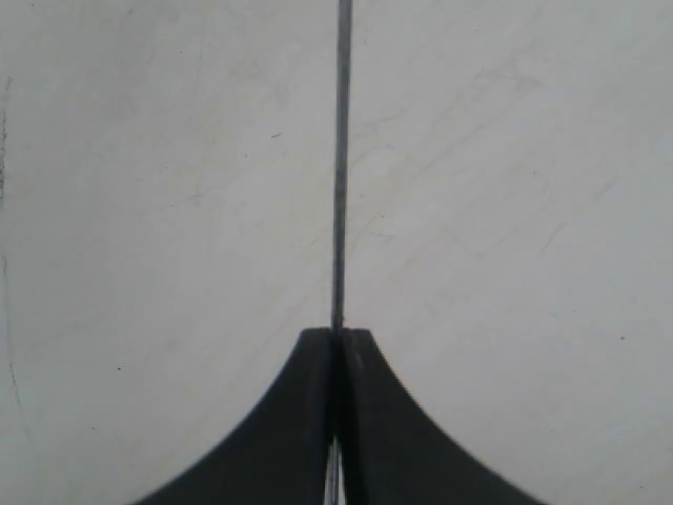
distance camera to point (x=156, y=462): 28 centimetres
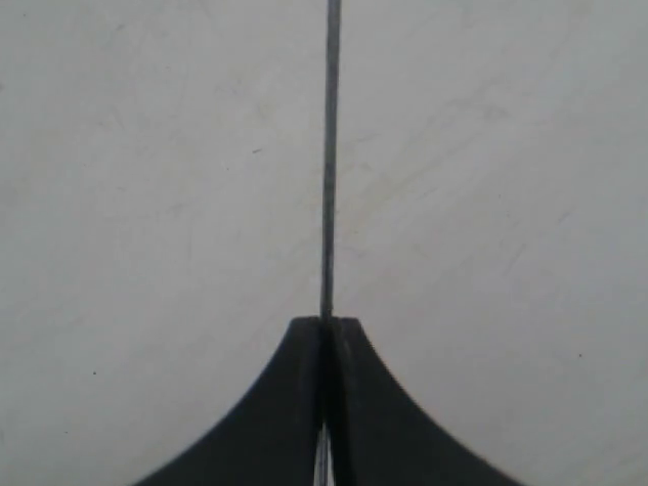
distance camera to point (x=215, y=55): 22 centimetres
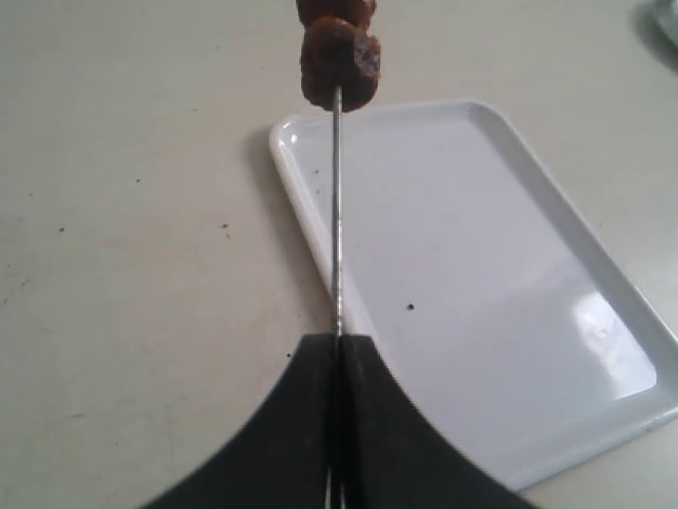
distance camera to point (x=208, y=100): 37 centimetres
